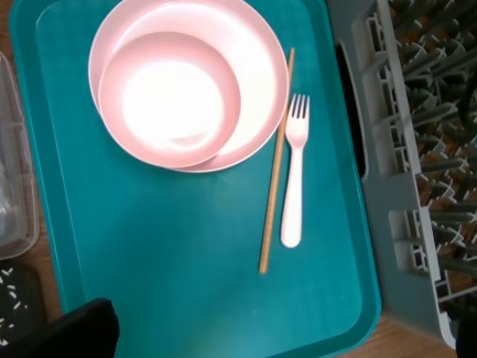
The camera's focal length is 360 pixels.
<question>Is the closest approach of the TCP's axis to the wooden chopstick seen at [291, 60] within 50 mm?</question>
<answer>yes</answer>
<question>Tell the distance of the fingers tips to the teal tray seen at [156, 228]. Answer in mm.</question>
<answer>approx. 282 mm</answer>
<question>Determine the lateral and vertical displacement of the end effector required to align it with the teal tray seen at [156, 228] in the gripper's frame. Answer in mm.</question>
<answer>left 127 mm, then down 113 mm</answer>
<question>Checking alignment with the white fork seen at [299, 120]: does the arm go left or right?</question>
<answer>right</answer>
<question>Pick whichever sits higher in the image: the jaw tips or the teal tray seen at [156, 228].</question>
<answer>the teal tray seen at [156, 228]</answer>
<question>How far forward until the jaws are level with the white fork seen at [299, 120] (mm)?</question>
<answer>approx. 304 mm</answer>
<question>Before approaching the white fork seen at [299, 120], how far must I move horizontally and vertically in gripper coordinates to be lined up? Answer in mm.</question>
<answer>right 11 mm, then down 27 mm</answer>
